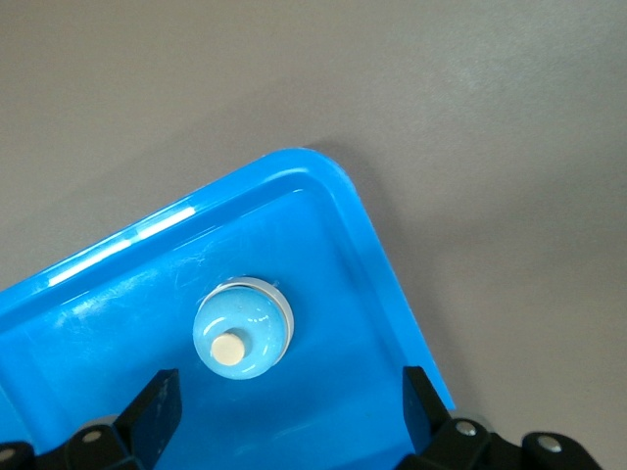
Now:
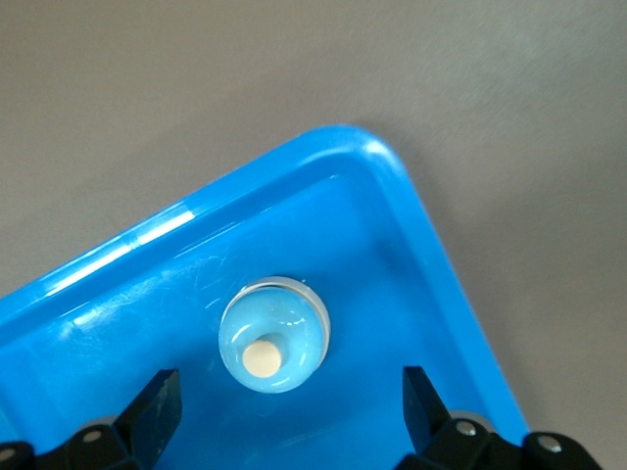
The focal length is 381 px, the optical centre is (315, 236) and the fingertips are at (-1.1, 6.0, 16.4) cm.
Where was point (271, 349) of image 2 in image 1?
[236, 341]
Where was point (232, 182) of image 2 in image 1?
[207, 194]
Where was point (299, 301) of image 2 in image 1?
[265, 300]
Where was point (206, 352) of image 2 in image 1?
[184, 343]
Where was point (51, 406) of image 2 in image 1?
[47, 388]
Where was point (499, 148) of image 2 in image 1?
[444, 169]
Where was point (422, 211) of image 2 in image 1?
[369, 225]
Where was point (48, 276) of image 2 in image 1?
[45, 272]
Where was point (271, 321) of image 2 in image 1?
[238, 317]
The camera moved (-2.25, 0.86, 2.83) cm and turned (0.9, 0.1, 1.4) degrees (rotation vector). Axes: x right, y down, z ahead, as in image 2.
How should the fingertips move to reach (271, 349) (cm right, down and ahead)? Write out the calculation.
In image 1: (236, 341)
Lens distortion: small
Without the rotation = (236, 341) rotated by (-0.9, -0.1, -1.4) degrees = (238, 349)
Disparity in x = 238 - 271 = -33 px
Pixels from centre = 238 - 315 = -77 px
Depth = (focal length * move right - pixels from centre * move ahead) / disparity = (381 * (-2.25) - (-77) * 2.83) / (-33) = (-857.25 - (-217.91)) / (-33) = -639.34 / (-33) = 19.4 cm
Right of the camera = (x - centre x) * depth / focal length = (271 - 315) * 19.4 / 381 = -2.2 cm
Down from the camera = (y - centre y) * depth / focal length = (349 - 236) * 19.4 / 381 = 5.8 cm
From the fingertips = (right, down, depth) - fingertips = (-2.2, 5.8, 19.4) - (-1.1, 6.0, 16.4) = (-1.1, -0.2, 3.0) cm
If I closed now, would that point be between the fingertips? no
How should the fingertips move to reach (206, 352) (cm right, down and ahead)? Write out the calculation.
In image 1: (184, 343)
Lens distortion: small
Without the rotation = (184, 343) rotated by (-0.9, -0.1, -1.4) degrees = (185, 353)
Disparity in x = 185 - 206 = -21 px
Pixels from centre = 185 - 315 = -130 px
Depth = (focal length * move right - pixels from centre * move ahead) / disparity = (381 * (-2.25) - (-130) * 2.83) / (-21) = (-857.25 - (-367.9)) / (-21) = -489.35 / (-21) = 23.3 cm
Right of the camera ≈ -6.8 cm
Down from the camera ≈ 7.2 cm
From the fingertips = (right, down, depth) - fingertips = (-6.8, 7.2, 23.3) - (-1.1, 6.0, 16.4) = (-5.7, 1.2, 6.9) cm
If I closed now, would that point be between the fingertips? no
